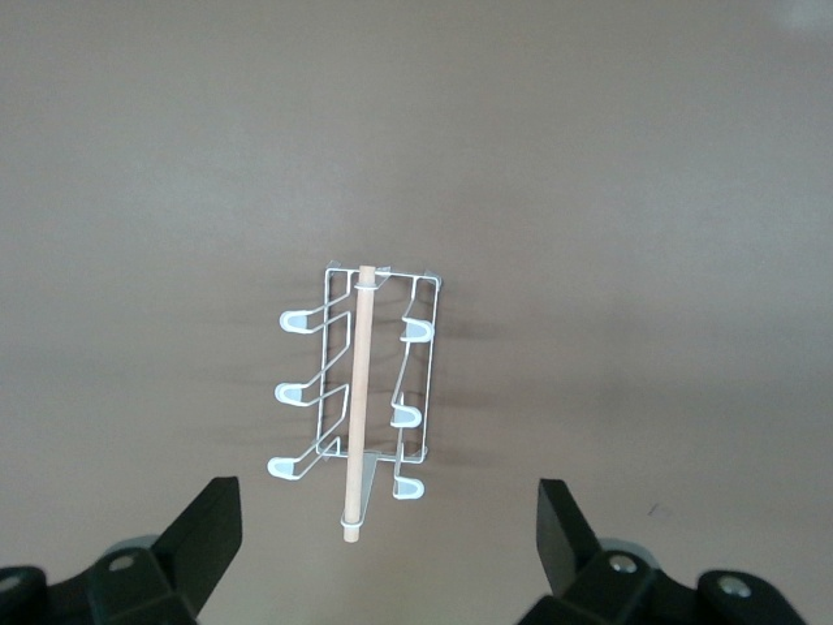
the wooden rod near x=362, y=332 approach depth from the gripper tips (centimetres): 26.9
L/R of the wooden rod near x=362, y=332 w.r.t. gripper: left
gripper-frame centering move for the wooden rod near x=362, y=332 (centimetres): left by 4.0 / up by 2.6
